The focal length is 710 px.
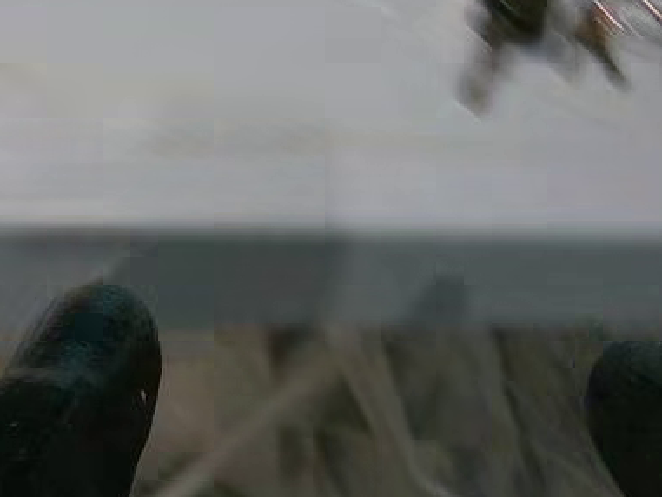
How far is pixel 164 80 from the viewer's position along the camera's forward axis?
198 mm

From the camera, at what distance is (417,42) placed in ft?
0.790

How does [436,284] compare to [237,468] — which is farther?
[237,468]

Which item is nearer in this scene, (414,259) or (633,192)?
(414,259)

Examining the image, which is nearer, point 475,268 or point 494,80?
point 475,268

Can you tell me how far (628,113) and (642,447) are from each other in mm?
177

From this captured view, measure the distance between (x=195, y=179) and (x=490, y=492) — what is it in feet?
2.845

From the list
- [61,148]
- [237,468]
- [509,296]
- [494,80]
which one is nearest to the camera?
[61,148]

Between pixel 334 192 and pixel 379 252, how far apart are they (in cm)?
2.0

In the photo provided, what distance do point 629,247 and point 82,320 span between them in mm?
156

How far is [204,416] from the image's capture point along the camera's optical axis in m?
0.912

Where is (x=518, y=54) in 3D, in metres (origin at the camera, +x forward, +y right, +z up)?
(0.249, 0.065, 0.066)

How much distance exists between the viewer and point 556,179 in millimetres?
206

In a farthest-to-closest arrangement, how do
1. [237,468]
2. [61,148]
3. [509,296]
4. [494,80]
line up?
[237,468], [494,80], [509,296], [61,148]

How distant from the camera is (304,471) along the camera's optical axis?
0.888m

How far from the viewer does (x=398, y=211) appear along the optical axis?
183mm

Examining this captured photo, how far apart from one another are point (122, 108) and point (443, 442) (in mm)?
863

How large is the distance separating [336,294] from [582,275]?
7.1 cm

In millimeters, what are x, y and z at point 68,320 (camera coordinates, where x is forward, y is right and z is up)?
(89, -33, -9)

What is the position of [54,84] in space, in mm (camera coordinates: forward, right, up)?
(188, -72, 42)

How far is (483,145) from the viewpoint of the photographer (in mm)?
211

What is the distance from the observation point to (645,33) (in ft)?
0.918

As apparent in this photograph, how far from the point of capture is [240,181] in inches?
7.00
